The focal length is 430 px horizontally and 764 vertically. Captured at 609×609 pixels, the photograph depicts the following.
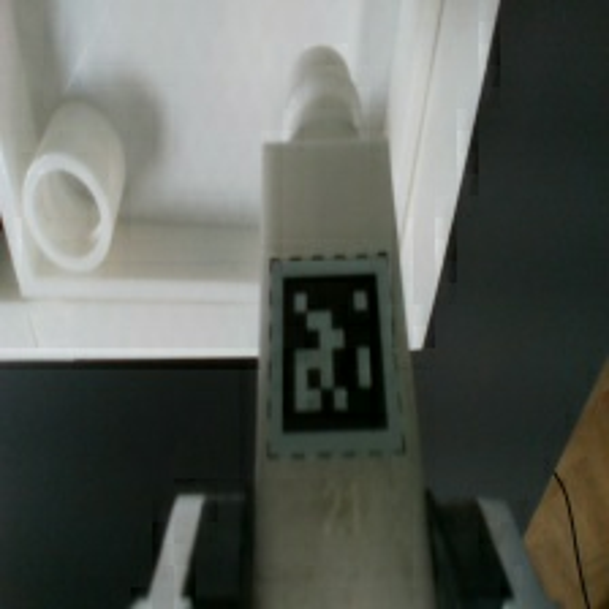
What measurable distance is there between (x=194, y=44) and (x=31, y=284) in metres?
0.090

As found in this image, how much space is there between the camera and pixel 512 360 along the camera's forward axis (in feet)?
0.887

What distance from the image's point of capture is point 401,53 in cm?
17.4

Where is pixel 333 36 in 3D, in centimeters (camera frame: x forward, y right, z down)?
(18.0, 1.0, -6.2)

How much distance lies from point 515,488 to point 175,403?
250mm

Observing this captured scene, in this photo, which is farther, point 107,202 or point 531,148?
point 531,148

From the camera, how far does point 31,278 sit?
18.2 cm

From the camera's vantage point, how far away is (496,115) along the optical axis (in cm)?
20.3

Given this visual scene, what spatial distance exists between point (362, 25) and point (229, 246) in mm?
82

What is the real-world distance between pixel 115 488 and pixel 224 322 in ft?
0.437

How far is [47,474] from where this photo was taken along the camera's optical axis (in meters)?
0.267

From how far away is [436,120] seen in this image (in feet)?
0.560

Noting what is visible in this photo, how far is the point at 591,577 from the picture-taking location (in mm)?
1680

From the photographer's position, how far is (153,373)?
0.244m

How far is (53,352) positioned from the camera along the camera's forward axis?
19.2 cm

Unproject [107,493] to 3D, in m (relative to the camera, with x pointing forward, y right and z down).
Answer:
(0.279, -0.130, 0.071)

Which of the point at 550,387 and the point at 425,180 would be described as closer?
the point at 425,180

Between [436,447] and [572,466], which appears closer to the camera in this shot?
[436,447]

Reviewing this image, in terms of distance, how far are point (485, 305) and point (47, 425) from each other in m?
0.258

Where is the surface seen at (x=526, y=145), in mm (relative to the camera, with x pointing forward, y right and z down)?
(212, 107, -43)

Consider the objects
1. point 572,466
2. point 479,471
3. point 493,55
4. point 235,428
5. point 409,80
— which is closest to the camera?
point 409,80

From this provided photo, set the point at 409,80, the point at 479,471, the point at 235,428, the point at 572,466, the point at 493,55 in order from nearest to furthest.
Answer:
1. the point at 409,80
2. the point at 493,55
3. the point at 235,428
4. the point at 479,471
5. the point at 572,466

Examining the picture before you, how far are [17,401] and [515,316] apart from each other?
287mm
